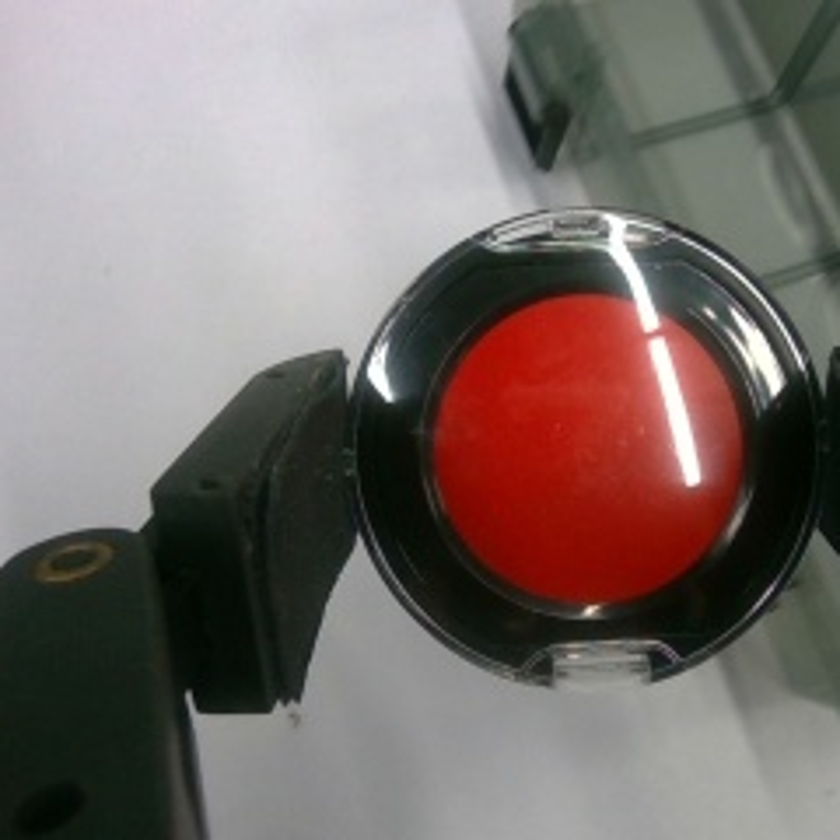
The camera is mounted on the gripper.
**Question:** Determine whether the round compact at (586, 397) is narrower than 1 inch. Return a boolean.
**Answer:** false

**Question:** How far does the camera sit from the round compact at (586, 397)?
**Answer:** about 3.4 inches

